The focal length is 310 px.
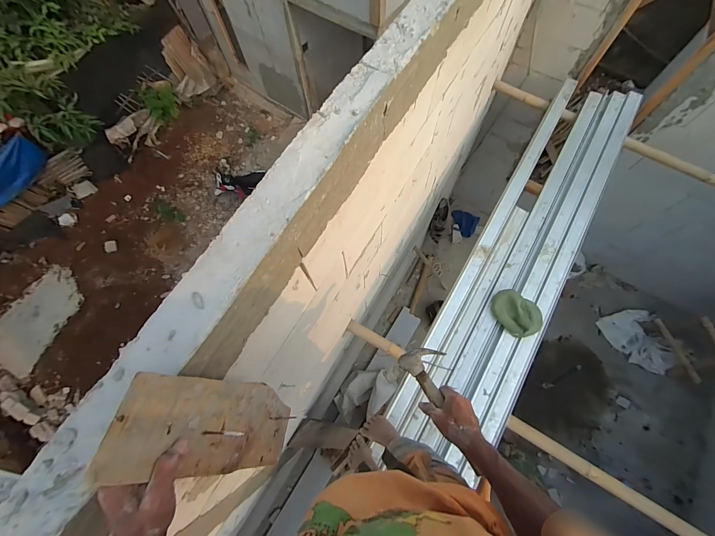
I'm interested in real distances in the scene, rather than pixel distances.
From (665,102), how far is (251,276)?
283.0 cm

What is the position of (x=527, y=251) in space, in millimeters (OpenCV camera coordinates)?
(899, -90, 1621)

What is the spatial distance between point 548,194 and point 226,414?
1.94 meters

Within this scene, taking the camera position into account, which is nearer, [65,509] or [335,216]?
[65,509]

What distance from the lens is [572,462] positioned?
1315 millimetres

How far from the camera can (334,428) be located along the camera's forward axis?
189.0cm

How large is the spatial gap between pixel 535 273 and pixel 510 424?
740mm

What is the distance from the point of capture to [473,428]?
0.53 meters

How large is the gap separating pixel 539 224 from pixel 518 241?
0.17 meters

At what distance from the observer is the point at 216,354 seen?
0.43 metres

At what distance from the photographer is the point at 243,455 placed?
1.539ft

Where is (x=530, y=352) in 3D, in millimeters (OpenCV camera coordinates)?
(813, 398, 1439)

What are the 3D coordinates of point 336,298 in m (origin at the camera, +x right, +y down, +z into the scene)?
(-0.067, 0.097, 0.961)

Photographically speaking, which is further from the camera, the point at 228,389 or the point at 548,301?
the point at 548,301

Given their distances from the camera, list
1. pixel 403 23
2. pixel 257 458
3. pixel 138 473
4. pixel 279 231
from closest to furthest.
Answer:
pixel 138 473, pixel 279 231, pixel 257 458, pixel 403 23

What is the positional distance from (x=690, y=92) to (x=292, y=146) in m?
2.68

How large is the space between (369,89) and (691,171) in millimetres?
2562

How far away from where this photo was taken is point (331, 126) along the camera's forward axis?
0.48 m

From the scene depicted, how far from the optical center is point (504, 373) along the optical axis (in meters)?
1.42

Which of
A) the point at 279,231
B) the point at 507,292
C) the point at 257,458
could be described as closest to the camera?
the point at 279,231

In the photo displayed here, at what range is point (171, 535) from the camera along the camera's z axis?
660 mm

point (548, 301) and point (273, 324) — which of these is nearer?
point (273, 324)

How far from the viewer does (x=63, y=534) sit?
1.067 feet
